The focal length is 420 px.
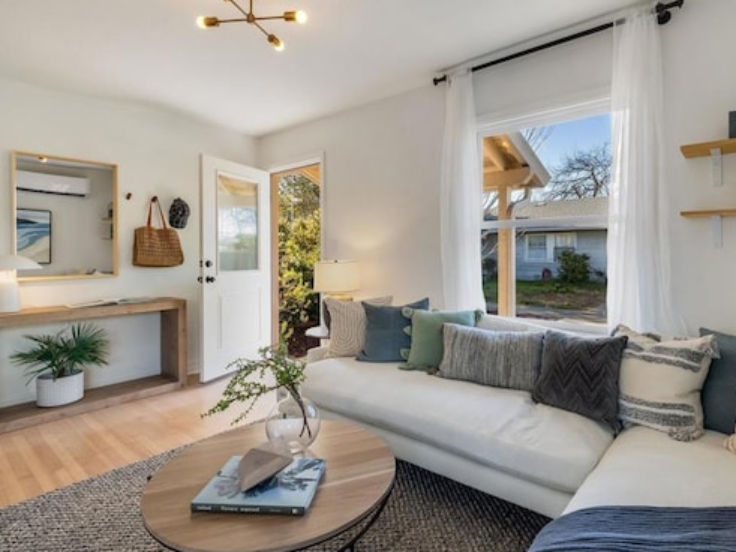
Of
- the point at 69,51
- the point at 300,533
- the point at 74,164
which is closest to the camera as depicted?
the point at 300,533

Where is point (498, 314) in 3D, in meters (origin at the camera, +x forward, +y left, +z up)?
(2.95, -0.95, -0.28)

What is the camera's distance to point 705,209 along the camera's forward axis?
197 centimetres

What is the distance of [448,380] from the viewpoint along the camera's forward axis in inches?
88.6

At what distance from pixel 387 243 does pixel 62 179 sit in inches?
103

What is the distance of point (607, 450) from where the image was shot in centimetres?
152

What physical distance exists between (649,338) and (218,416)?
2.81m

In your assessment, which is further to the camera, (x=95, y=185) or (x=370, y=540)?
(x=95, y=185)

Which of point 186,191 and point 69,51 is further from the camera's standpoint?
point 186,191

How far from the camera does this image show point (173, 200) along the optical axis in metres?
4.08

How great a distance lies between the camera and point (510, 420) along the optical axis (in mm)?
1731

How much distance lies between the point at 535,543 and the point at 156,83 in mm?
3724

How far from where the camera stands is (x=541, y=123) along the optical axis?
2.62 metres

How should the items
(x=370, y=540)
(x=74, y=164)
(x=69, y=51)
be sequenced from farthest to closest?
1. (x=74, y=164)
2. (x=69, y=51)
3. (x=370, y=540)

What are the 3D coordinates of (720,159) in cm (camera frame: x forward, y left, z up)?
(191, -177, 58)

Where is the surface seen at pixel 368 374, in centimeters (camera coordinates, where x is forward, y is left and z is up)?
(240, -1, -56)

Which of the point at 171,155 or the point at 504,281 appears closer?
the point at 504,281

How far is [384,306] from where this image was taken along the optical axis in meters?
2.75

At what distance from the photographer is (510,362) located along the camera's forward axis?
2095mm

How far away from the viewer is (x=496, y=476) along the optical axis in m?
1.67

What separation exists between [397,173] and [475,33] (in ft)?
3.99

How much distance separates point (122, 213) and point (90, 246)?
36 centimetres

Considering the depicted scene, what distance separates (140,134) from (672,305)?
14.0ft
